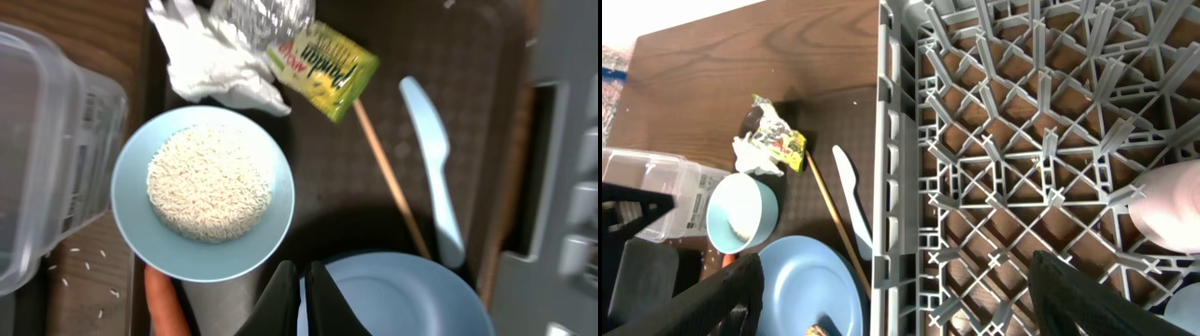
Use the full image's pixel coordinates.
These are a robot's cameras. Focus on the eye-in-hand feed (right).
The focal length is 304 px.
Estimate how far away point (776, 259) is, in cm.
41.9
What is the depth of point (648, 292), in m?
0.56
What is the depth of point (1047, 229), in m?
0.32
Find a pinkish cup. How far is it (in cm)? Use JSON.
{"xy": [1172, 205], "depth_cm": 20.3}
